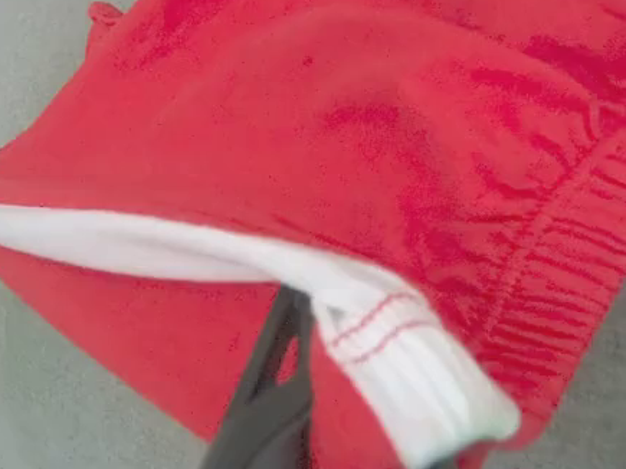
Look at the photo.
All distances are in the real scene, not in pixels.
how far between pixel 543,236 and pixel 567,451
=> Approximately 0.054 m.
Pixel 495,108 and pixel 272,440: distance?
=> I'd say 0.108 m.
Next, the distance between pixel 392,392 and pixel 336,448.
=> About 0.008 m, straight-line.
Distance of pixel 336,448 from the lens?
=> 0.075 m or so.
